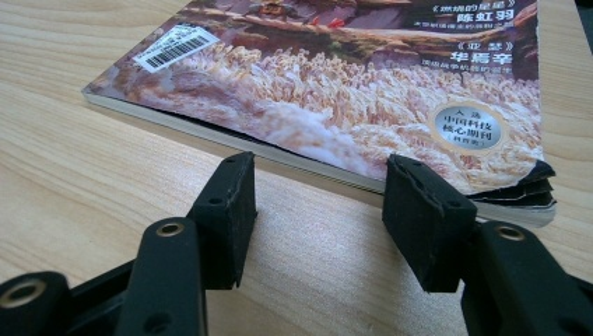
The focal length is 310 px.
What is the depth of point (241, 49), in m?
0.15
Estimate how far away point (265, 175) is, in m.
0.12
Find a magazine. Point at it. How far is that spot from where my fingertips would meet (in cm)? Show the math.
Where the fingertips would meet: pixel (320, 185), depth ≈ 11.2 cm
Magazine: pixel (326, 84), depth ≈ 13.8 cm
Ahead = object depth - fingertip depth = 13.8 - 11.2 = 2.6 cm
Right of the fingertips ≈ 0.5 cm
Down from the fingertips ≈ -4.4 cm
Distance = sqrt(ahead^2 + right^2 + down^2) = sqrt(2.6^2 + 0.5^2 + (-4.4)^2) = 5.1 cm
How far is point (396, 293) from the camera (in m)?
0.09
